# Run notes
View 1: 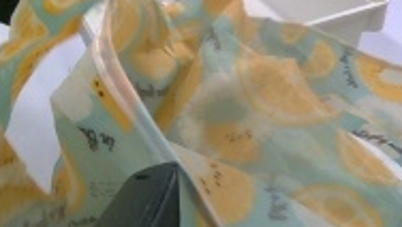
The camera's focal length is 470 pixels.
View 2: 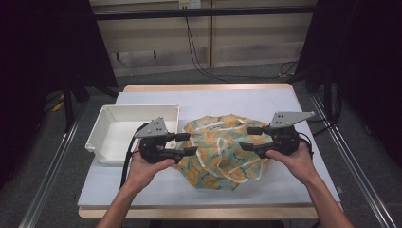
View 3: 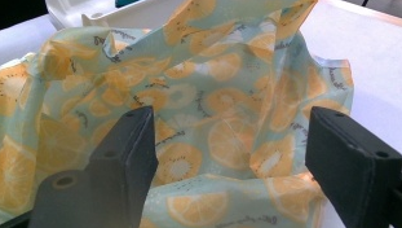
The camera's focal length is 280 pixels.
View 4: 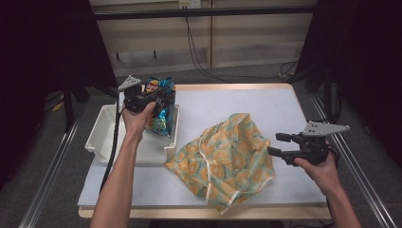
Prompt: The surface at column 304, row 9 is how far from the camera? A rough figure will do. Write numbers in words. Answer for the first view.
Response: Four hundred sixty-three millimetres

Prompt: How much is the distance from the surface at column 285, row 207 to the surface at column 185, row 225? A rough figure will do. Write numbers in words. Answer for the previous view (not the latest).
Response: Fifty-eight millimetres

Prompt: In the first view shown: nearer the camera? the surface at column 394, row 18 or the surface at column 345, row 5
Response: The surface at column 345, row 5

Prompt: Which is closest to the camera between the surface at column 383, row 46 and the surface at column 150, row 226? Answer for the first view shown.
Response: The surface at column 150, row 226

